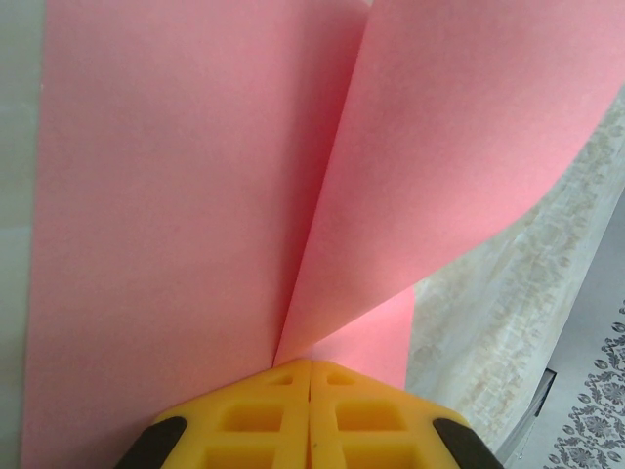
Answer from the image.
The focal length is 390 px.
What's the distance from my viewpoint to the spot at (252, 178)? Use mm.
Answer: 63
depth of the spot at (587, 374)
Use mm.
Answer: 535
The spot at (386, 270) is how far from the camera? Use mm.
Answer: 80
the spot at (254, 206) further than 30 millimetres from cam
Answer: Yes.
